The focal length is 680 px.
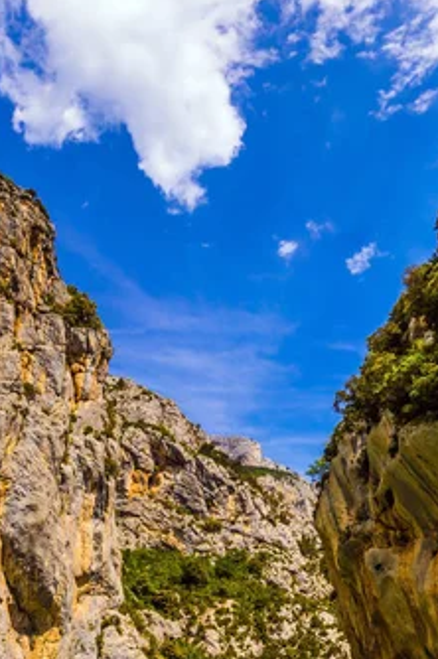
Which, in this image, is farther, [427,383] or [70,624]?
[70,624]

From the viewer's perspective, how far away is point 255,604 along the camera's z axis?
73.8 m

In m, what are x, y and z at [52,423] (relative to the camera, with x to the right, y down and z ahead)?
(-13.27, 7.50, 53.38)

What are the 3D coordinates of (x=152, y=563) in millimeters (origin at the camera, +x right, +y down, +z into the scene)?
(-7650, 27009, 75572)

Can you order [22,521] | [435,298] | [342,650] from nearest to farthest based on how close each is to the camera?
1. [435,298]
2. [22,521]
3. [342,650]

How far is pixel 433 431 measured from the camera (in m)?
24.7

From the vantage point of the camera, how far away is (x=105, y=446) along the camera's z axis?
60080 millimetres

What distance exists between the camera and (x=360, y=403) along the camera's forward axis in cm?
3317

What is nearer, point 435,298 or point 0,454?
point 435,298

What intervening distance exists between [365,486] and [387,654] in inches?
374

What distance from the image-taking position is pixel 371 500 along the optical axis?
3296cm

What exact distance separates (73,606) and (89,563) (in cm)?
386

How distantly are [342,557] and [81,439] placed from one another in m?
27.5

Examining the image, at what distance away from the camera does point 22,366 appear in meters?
54.2

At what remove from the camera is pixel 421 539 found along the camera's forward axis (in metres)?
28.9

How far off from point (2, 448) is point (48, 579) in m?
9.91

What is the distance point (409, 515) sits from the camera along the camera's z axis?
2907 centimetres

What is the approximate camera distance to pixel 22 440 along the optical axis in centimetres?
4991

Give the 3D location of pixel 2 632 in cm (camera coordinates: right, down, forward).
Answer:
(-1448, 2020, 4288)

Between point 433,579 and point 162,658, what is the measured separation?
119 ft

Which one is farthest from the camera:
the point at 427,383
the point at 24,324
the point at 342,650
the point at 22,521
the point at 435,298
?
the point at 342,650

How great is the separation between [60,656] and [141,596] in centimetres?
2307

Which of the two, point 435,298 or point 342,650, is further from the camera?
point 342,650
